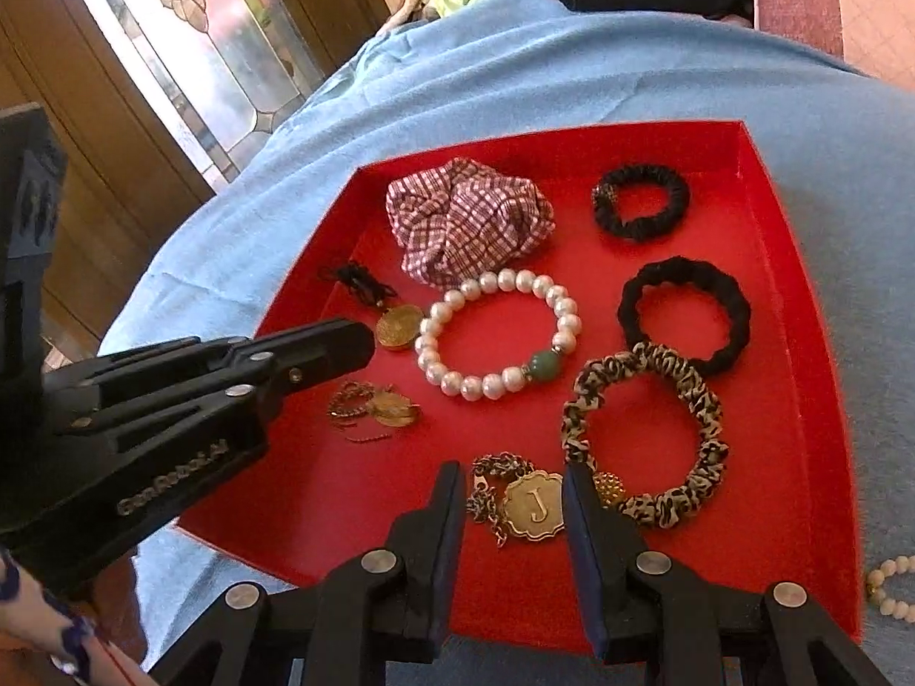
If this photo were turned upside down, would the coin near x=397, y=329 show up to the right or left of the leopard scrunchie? right
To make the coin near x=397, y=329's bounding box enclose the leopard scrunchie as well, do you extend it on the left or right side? right
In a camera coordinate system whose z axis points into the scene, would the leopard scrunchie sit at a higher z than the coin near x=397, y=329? no
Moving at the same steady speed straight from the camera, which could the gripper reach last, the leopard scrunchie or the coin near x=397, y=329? the coin
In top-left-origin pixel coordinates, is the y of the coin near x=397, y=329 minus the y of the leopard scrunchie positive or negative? negative
